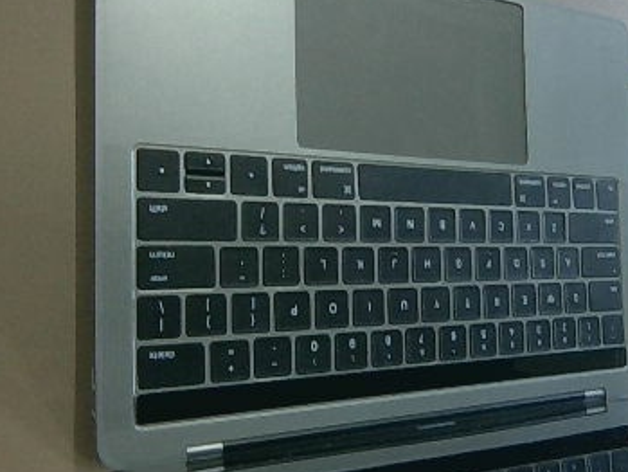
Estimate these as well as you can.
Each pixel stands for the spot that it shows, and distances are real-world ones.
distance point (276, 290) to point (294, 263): 1.4 centimetres.
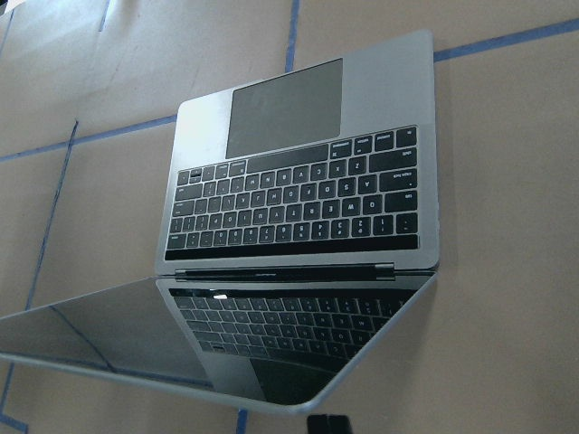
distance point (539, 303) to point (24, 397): 59.6 centimetres.
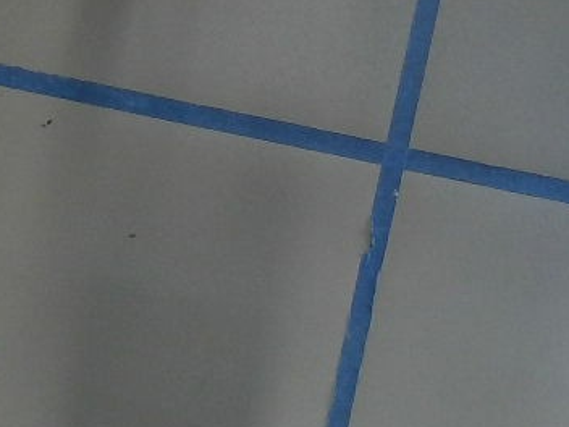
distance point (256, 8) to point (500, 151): 12.8 centimetres.
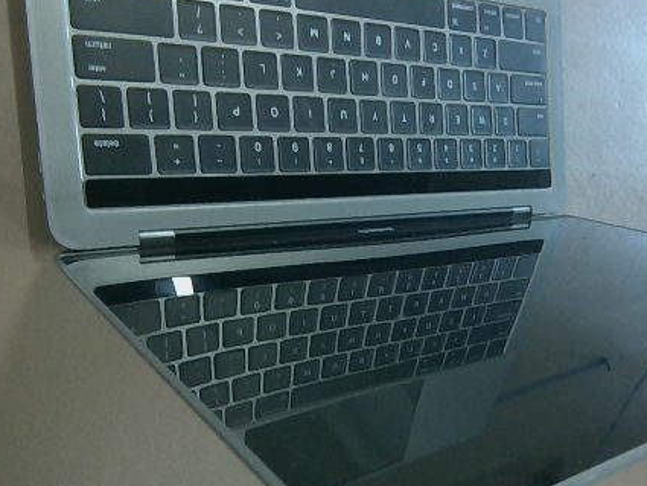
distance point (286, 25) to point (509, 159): 15.6 centimetres.
